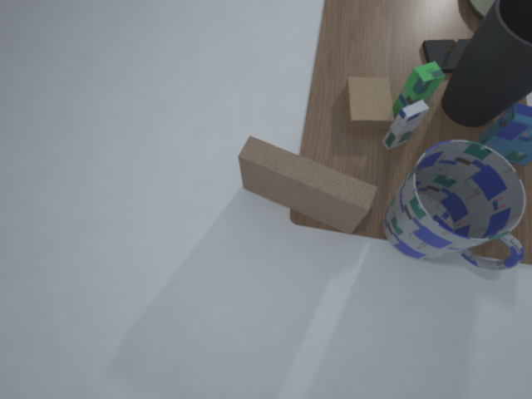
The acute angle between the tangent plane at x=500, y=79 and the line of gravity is 3 degrees.
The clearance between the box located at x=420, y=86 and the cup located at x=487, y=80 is 28 mm.
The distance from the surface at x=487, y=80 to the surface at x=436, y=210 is 153 mm.
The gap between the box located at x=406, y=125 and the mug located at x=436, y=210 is 57 mm.
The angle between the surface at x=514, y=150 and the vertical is 0 degrees.
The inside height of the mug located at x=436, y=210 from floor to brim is 111 mm.
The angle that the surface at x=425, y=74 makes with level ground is 1 degree.
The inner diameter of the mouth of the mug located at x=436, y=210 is 94 mm.
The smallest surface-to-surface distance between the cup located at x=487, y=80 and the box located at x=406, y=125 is 62 mm.
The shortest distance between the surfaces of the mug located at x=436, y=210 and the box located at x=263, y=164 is 24 mm.
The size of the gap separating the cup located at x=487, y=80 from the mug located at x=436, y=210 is 99 mm.
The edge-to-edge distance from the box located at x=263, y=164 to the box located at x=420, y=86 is 145 mm.
